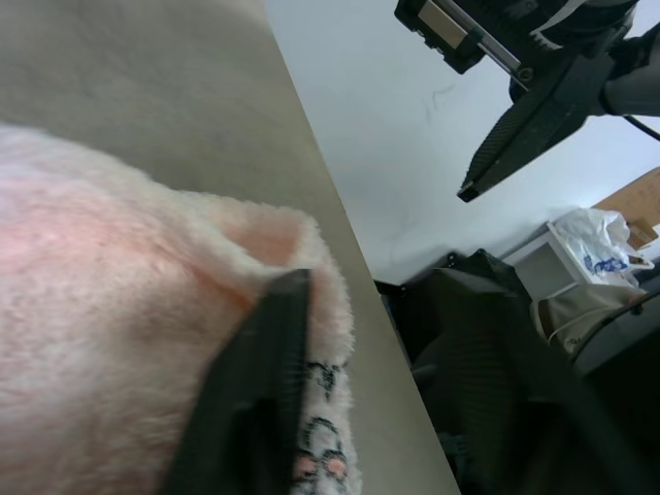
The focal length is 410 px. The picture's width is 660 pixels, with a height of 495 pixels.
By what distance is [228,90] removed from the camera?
26.4cm

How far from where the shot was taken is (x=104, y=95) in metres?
0.181

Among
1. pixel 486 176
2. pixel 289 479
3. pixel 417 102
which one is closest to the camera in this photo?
pixel 289 479

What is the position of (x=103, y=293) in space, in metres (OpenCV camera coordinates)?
(-0.047, 0.009, 0.085)

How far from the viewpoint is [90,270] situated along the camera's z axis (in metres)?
0.085

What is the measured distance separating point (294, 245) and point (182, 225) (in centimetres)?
3.0

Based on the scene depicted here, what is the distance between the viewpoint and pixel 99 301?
8.4 cm

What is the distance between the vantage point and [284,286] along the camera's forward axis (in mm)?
89

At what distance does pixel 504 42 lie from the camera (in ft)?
0.525

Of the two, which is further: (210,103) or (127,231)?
(210,103)

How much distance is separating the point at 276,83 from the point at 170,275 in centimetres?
27.1

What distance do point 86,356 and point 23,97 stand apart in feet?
0.402

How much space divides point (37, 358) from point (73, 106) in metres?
0.129

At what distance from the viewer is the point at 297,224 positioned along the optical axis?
0.118 metres

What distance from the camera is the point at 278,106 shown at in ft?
0.989

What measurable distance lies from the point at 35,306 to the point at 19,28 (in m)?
0.157

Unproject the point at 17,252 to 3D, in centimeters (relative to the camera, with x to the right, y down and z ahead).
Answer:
(-6.2, 0.0, 7.9)

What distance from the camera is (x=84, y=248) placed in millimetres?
86

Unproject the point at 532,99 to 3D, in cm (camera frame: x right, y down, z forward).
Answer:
(7.3, -5.4, 14.5)

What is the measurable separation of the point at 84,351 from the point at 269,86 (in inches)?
10.82

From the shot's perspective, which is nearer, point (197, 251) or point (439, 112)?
point (197, 251)

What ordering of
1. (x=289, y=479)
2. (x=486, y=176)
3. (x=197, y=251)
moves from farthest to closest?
(x=486, y=176), (x=197, y=251), (x=289, y=479)

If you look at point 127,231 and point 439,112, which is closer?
point 127,231
